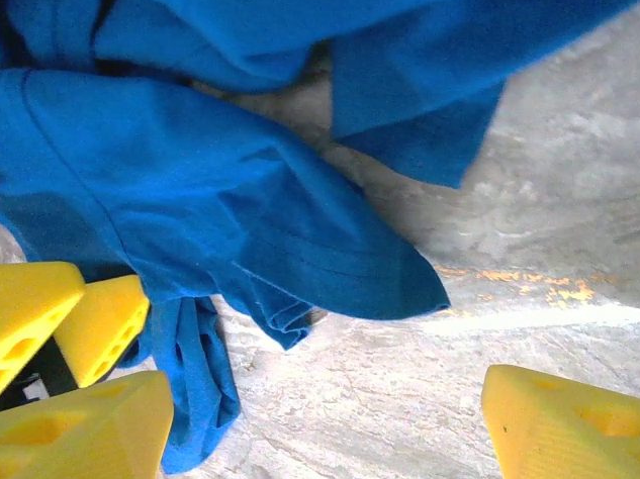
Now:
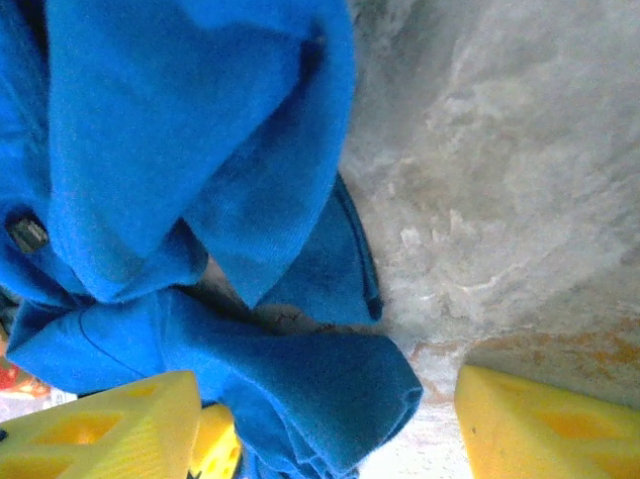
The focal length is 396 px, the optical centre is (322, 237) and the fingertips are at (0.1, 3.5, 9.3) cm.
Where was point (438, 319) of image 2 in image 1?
[463, 251]
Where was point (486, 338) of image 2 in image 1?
[494, 270]
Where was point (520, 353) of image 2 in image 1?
[512, 285]
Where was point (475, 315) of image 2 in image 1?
[496, 254]
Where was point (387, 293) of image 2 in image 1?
[432, 223]
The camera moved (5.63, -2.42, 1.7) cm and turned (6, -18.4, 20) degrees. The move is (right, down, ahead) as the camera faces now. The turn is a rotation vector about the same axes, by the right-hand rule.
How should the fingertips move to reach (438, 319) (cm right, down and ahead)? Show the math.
Same point in image 1: (463, 251)
Lens distortion: small
Corrected for the turn = (463, 251) rotated by (-6, 18.4, -20) degrees = (632, 215)
Shift in x = 632 - 438 = 194 px
Pixels from centre = 632 - 322 = 310 px
Depth = (focal length * move right - pixels from centre * move ahead) / shift = (396 * 5.63 - 310 * 1.7) / 194 = (2229.48 - 527) / 194 = 1702.48 / 194 = 8.8 cm
Right of the camera = (x - centre x) * depth / focal length = (438 - 322) * 8.8 / 396 = 2.6 cm
Down from the camera = (y - centre y) * depth / focal length = (319 - 237) * 8.8 / 396 = 1.8 cm
Offset = (right, down, depth) - fingertips = (2.6, 1.8, 8.8) - (0.1, 3.5, 9.3) = (2.5, -1.7, -0.5) cm
Would the fingertips close on that exact spot? maybe
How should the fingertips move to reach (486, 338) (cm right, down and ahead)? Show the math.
Same point in image 1: (494, 270)
Lens distortion: small
Corrected for the turn = (494, 270) rotated by (-6, 18.4, -20) degrees = (686, 223)
Shift in x = 686 - 486 = 200 px
Pixels from centre = 686 - 322 = 364 px
Depth = (focal length * move right - pixels from centre * move ahead) / shift = (396 * 5.63 - 364 * 1.7) / 200 = (2229.48 - 618.8) / 200 = 1610.68 / 200 = 8.1 cm
Right of the camera = (x - centre x) * depth / focal length = (486 - 322) * 8.1 / 396 = 3.4 cm
Down from the camera = (y - centre y) * depth / focal length = (338 - 237) * 8.1 / 396 = 2.1 cm
Offset = (right, down, depth) - fingertips = (3.4, 2.1, 8.1) - (0.1, 3.5, 9.3) = (3.3, -1.4, -1.2) cm
Would the fingertips close on that exact spot? no
